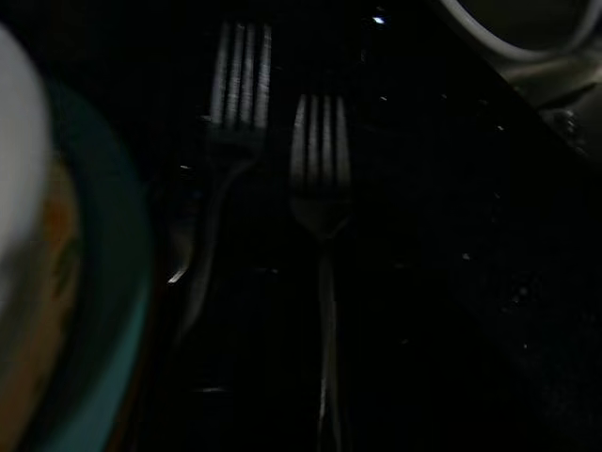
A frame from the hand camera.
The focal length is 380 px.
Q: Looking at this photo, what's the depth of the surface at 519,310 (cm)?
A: 12.6 cm
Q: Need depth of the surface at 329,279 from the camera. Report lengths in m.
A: 0.104 m
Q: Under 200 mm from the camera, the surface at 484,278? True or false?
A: true
